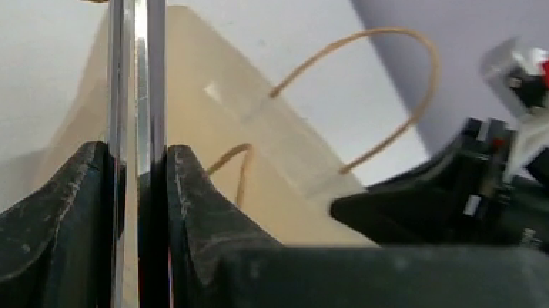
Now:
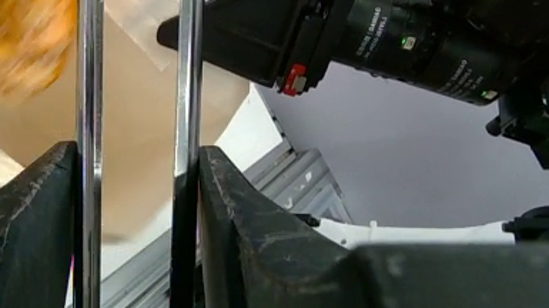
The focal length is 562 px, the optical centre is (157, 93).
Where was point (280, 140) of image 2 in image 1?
hidden
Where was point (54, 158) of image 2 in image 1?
on the gripper
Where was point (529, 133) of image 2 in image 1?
moved
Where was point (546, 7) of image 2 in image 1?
moved
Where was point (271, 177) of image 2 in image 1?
out of view
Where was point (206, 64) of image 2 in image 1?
[366, 234]
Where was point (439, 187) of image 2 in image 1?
out of view
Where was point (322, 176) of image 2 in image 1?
out of view
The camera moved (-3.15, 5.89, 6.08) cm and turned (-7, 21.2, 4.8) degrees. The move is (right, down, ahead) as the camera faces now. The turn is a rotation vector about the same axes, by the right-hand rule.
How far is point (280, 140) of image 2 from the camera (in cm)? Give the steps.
Same point in image 1: hidden, so can't triangulate
Depth by eye ≈ 88.9 cm
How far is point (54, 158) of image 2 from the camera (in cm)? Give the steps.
Same point in image 1: it moves with the camera, so can't triangulate
Depth by eye ≈ 12.8 cm
